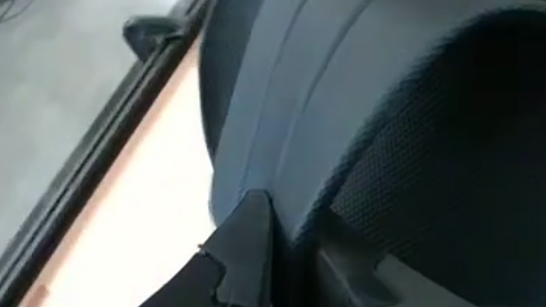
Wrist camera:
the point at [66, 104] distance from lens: 1.94 metres
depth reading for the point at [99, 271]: 0.38 metres
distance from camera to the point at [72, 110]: 1.91 metres
